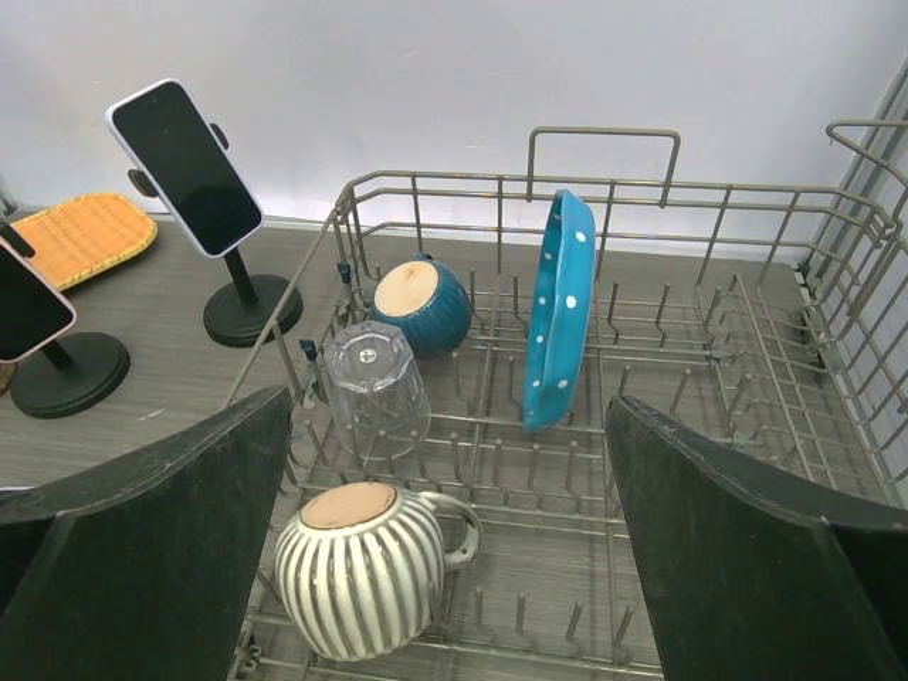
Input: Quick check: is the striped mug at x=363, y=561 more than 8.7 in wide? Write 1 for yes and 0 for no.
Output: 0
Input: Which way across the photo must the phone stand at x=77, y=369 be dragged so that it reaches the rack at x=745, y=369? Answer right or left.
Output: right
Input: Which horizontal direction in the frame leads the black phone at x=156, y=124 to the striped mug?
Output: right
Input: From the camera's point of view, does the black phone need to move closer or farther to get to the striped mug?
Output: closer
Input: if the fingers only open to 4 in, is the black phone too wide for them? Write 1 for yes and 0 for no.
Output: 0
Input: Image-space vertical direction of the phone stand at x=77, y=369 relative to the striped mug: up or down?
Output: up
